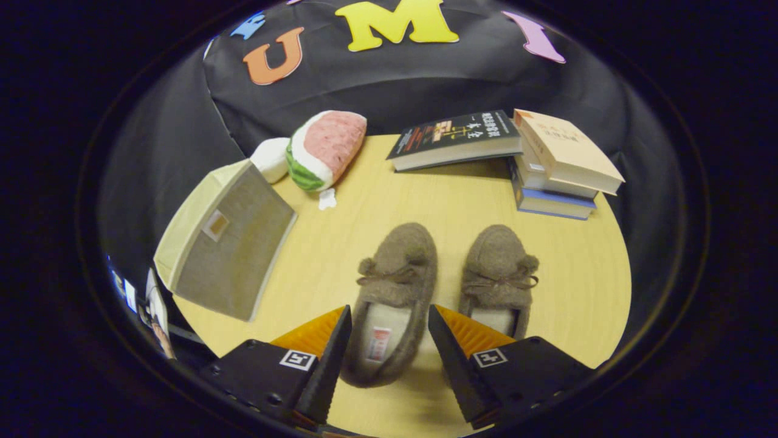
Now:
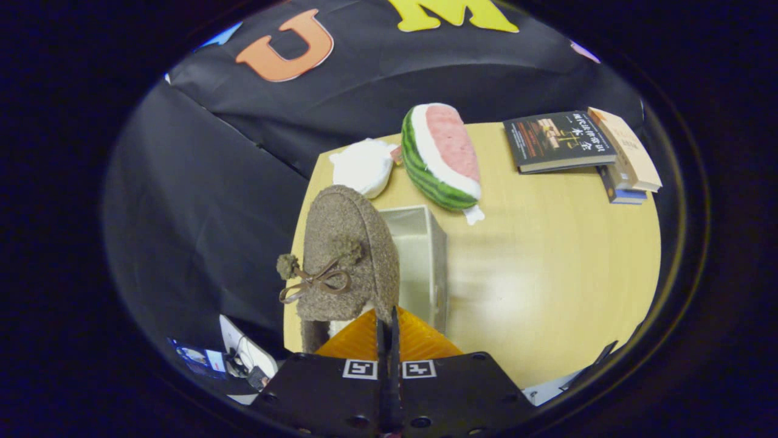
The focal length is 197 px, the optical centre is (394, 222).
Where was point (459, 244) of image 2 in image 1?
[301, 226]
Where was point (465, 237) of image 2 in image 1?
[309, 220]
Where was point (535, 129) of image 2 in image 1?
[428, 130]
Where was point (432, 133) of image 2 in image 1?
[311, 126]
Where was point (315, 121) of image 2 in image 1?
[274, 123]
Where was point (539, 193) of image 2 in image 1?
[407, 188]
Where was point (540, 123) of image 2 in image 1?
[437, 124]
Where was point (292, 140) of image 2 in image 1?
[256, 136]
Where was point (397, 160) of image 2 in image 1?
hidden
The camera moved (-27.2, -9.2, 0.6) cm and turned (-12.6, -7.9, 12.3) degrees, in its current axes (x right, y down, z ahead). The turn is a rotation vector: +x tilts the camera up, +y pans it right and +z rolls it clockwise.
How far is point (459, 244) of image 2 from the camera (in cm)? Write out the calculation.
Same point in image 1: (301, 226)
Lens distortion: too large to triangulate
Depth: about 38.0 cm
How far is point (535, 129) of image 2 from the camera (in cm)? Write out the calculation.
Same point in image 1: (428, 130)
Lens distortion: too large to triangulate
Depth: about 33.0 cm
